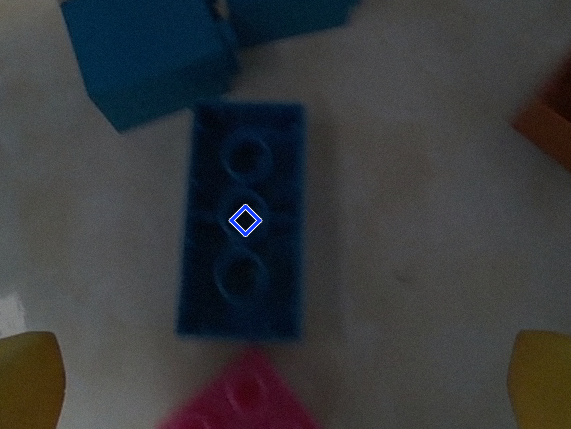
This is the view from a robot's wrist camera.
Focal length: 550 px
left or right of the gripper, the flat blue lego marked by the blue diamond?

I'd say left.

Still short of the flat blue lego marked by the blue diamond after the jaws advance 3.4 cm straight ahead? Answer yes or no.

Yes

